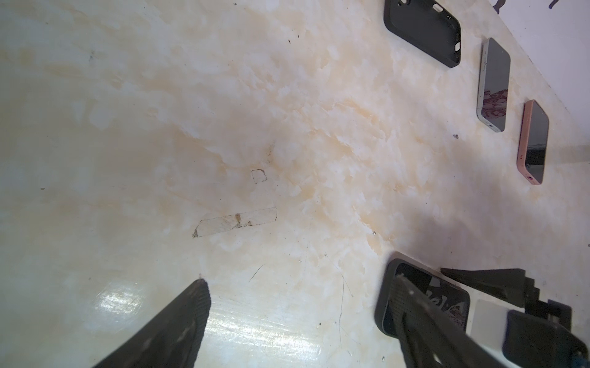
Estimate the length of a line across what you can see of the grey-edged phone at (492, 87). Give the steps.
Real span ≈ 15.2 cm
Endpoints: (490, 128), (496, 42)
Span in pixels = √((496 - 490)² + (128 - 42)²) = 86 px
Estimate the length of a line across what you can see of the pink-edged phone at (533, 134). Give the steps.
Real span ≈ 15.4 cm
Endpoints: (528, 181), (537, 103)
Span in pixels = √((537 - 528)² + (181 - 103)²) = 79 px
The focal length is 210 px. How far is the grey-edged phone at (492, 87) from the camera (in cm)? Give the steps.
Depth = focal length × real span / span in pixels = 210 × 15.2 / 86 = 37.1 cm
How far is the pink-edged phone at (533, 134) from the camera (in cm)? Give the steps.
Depth = focal length × real span / span in pixels = 210 × 15.4 / 79 = 40.9 cm
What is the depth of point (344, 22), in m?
0.24
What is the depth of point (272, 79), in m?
0.20
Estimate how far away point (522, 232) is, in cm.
36.1
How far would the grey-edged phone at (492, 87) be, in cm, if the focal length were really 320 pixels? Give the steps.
Depth = focal length × real span / span in pixels = 320 × 15.2 / 86 = 56.6 cm
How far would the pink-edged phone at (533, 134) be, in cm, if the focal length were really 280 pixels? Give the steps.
Depth = focal length × real span / span in pixels = 280 × 15.4 / 79 = 54.6 cm
